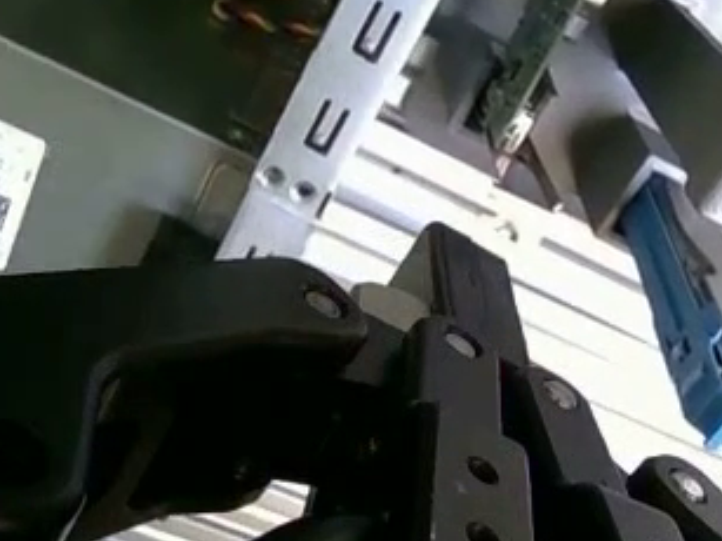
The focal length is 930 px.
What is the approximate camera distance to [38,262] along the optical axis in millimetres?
227

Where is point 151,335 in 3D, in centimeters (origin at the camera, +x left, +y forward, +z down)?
(2.1, 9.4, 0.7)

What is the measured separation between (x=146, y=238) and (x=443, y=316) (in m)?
0.113

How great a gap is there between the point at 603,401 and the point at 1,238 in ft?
0.980

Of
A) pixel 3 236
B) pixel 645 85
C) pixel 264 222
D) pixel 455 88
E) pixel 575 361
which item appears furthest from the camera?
pixel 575 361

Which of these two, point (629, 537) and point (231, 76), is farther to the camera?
point (231, 76)

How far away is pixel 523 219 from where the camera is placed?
15.32 inches

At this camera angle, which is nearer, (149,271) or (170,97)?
(149,271)

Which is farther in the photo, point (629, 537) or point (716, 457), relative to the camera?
point (716, 457)

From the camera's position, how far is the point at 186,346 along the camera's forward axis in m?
0.096

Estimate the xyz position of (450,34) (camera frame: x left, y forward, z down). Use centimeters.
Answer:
(-3.4, 35.1, -8.9)

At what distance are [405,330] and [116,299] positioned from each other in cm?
4.6

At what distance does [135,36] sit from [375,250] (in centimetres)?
18.3

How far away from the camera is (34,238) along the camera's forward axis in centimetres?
22.4

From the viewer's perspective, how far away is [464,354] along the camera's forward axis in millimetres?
120

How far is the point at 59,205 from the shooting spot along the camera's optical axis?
0.219 m

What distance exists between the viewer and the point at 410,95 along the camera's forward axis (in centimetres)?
36.4

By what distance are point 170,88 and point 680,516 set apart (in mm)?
157

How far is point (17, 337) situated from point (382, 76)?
0.377 ft

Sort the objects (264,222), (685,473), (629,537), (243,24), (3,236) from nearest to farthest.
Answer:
(629,537), (685,473), (264,222), (3,236), (243,24)

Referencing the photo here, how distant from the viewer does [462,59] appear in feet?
1.165

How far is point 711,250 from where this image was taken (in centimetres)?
30.8

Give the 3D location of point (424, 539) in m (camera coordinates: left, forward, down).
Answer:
(-0.005, 0.077, 0.023)
